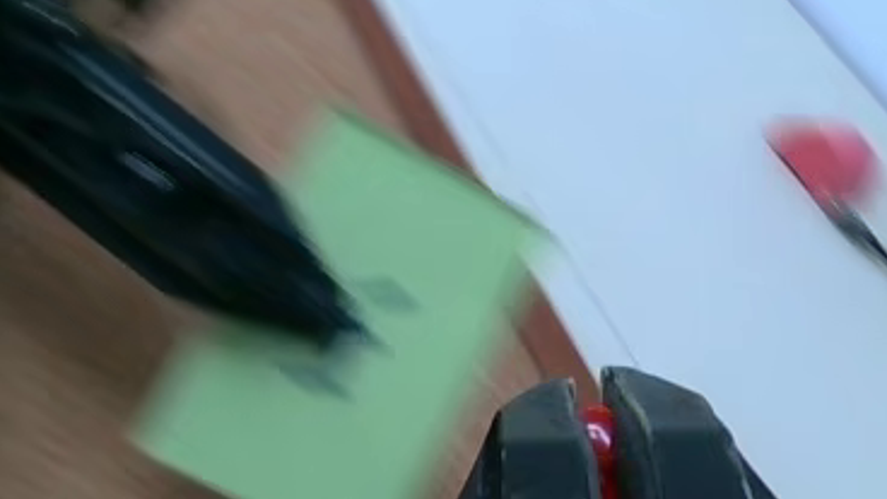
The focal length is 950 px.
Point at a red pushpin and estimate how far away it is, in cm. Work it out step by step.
Position in the image: (830, 160)
Endpoints: (802, 124), (863, 198)
Apparent size = √((863 - 802)² + (198 - 124)²) = 96 px
Real size ≈ 5.5 cm
Depth = focal length × real size / apparent size = 950 × 5.5 / 96 = 54.4 cm
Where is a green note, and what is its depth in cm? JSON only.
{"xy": [326, 439], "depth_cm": 16.9}
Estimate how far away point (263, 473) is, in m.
0.165
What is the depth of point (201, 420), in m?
0.165
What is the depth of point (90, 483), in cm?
19.4
